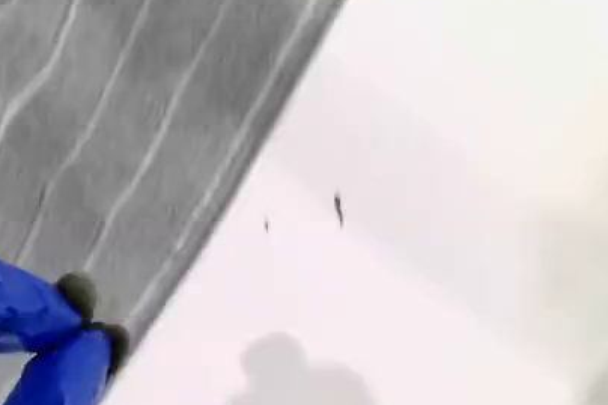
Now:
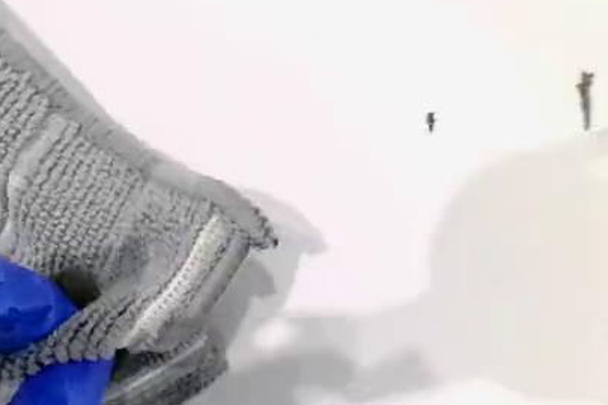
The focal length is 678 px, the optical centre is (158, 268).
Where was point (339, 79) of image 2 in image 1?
[262, 272]
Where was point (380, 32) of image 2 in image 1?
[281, 246]
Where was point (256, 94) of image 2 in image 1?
[217, 280]
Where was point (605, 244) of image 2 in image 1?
[426, 375]
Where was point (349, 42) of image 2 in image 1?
[266, 252]
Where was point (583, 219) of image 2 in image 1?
[409, 358]
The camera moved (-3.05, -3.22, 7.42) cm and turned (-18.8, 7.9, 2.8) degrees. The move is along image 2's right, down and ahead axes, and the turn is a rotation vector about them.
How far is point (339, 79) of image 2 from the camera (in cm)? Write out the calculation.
Match in image 1: (262, 272)
Lens distortion: small
Without the rotation = (262, 272) rotated by (18.8, -7.9, -2.8) degrees = (164, 40)
Disparity in x = 164 - 339 = -175 px
Pixels from centre = 164 - 158 = 6 px
Depth = (focal length * move right - pixels from centre * move ahead) / disparity = (678 * (-3.05) - 6 * 7.42) / (-175) = (-2067.9 - 44.52) / (-175) = -2112.42 / (-175) = 12.1 cm
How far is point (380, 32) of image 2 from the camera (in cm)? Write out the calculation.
Match in image 1: (281, 246)
Lens distortion: small
Without the rotation = (281, 246) rotated by (18.8, -7.9, -2.8) degrees = (184, 10)
Disparity in x = 184 - 380 = -196 px
Pixels from centre = 184 - 158 = 26 px
Depth = (focal length * move right - pixels from centre * move ahead) / disparity = (678 * (-3.05) - 26 * 7.42) / (-196) = (-2067.9 - 192.92) / (-196) = -2260.82 / (-196) = 11.5 cm
